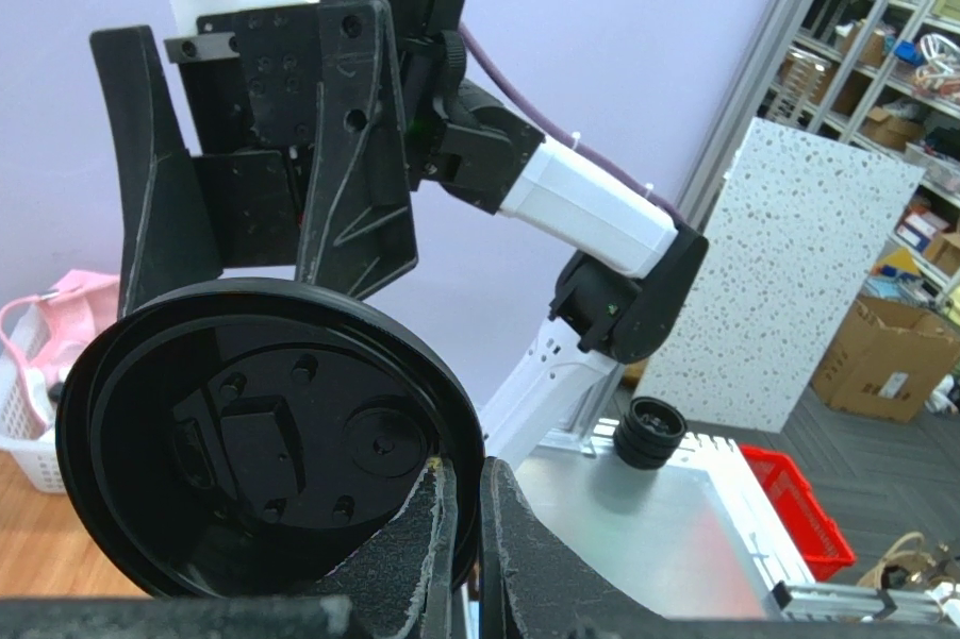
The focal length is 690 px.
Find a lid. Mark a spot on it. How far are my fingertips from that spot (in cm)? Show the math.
Where the fingertips would meet: pixel (469, 477), depth ≈ 14.9 cm
Lid: pixel (262, 405), depth ≈ 14.7 cm
Ahead = object depth − fingertip depth = 14.7 − 14.9 = -0.2 cm
Right of the fingertips ≈ -4.4 cm
Down from the fingertips ≈ -1.5 cm
Straight-line distance = √(ahead² + right² + down²) = √((-0.2)² + (-4.4)² + (-1.5)²) = 4.7 cm
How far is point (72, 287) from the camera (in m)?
0.768
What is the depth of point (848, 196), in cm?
235.5
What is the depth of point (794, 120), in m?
4.523
